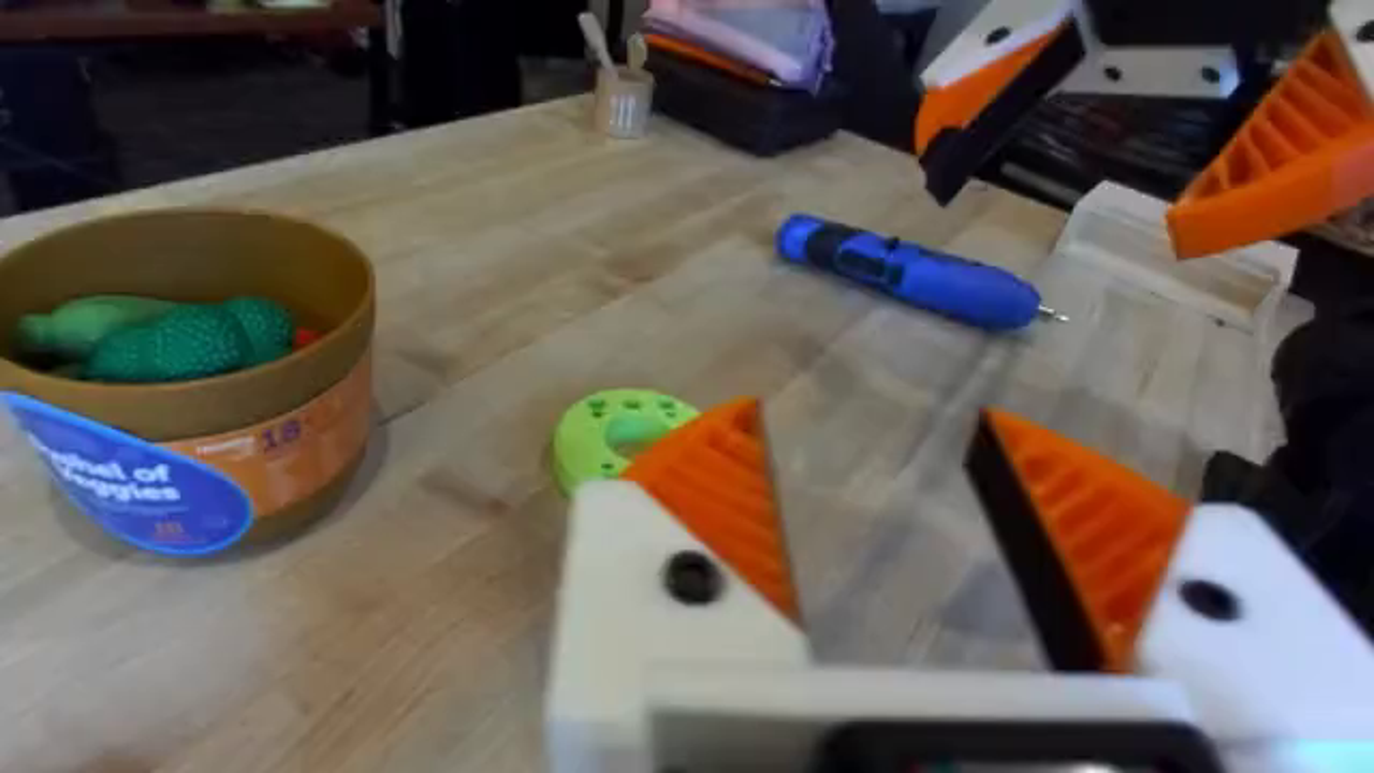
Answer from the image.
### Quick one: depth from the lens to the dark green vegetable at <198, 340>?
28.4 centimetres.

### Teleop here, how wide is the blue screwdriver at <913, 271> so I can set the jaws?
4.8 centimetres.

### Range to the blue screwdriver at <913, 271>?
60.6 centimetres.

